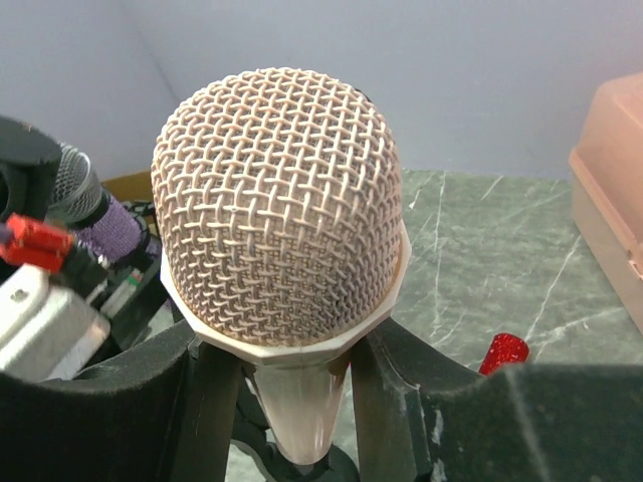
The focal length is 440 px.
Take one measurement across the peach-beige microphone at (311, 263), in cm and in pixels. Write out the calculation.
Physical size ≈ 5.0 cm
Edges: (162, 279), (407, 254)
Size in the image = √((407 - 162)² + (279 - 254)²) = 246 px
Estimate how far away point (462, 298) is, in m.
0.579
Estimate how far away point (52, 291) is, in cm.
16.2
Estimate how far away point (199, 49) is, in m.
0.808
